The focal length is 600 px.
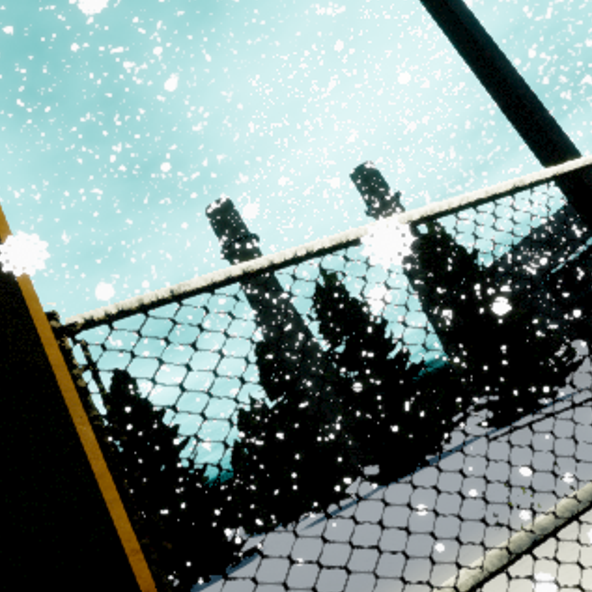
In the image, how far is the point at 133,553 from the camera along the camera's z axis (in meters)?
1.80

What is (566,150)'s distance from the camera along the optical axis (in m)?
4.44

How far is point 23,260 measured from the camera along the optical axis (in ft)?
6.49

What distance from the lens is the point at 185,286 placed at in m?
2.57

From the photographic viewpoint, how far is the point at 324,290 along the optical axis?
40.3m

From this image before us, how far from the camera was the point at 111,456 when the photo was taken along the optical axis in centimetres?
213

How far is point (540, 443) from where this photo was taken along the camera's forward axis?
64.4 feet

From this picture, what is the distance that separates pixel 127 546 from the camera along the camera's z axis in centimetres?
180

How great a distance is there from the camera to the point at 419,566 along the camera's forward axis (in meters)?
10.8
